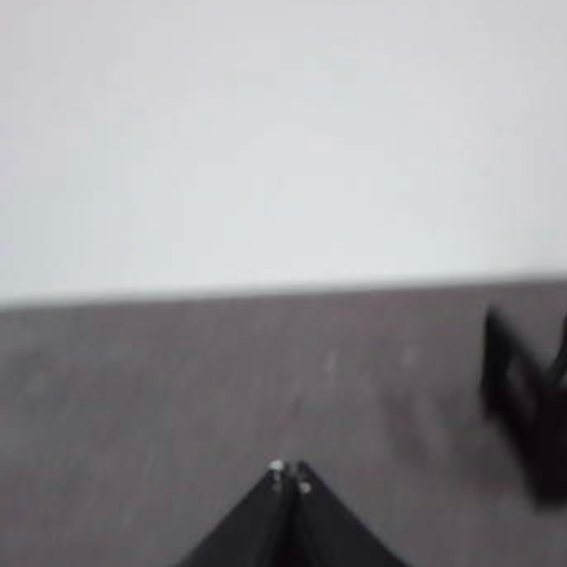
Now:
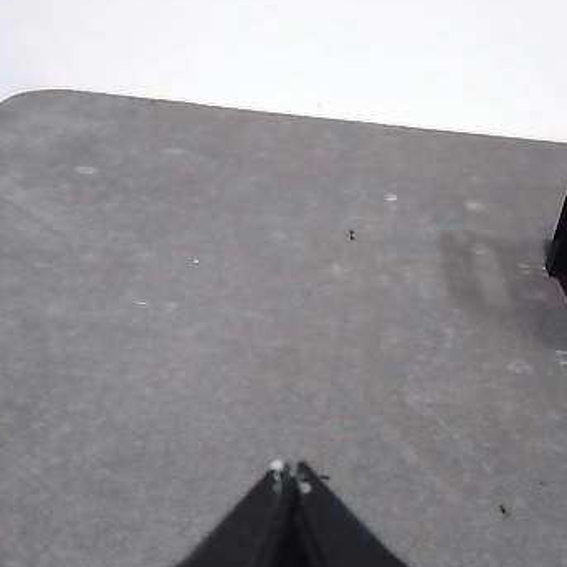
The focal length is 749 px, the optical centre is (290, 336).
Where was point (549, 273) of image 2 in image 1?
[485, 418]
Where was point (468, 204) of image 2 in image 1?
[401, 359]
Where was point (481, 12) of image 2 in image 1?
[384, 184]
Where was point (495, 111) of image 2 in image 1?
[414, 266]
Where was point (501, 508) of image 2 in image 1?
out of view
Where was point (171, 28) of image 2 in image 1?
[106, 237]
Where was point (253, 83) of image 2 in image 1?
[189, 273]
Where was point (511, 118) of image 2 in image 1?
[430, 269]
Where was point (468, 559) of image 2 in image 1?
out of view
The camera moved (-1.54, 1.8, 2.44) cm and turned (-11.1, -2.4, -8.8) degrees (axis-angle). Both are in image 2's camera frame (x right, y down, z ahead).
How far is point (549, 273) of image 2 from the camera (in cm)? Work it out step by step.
Match in image 1: (485, 418)
Lens distortion: small
Without the rotation = (485, 418) rotated by (11.1, 2.4, 8.8) degrees = (514, 305)
Parallax in x = 514 − 549 = -35 px
Pixels from centre = 514 − 290 = 224 px
Depth = (focal length × move right − pixels from centre × move ahead) ÷ parallax = (749 × (-1.54) − 224 × 2.44) ÷ (-35) = (-1153.46 − 546.56) ÷ (-35) = -1700.02 ÷ (-35) = 48.6 cm
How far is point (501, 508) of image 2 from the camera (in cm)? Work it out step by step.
Match in image 1: out of view, so can't triangulate
Estimated depth ≈ 30.7 cm
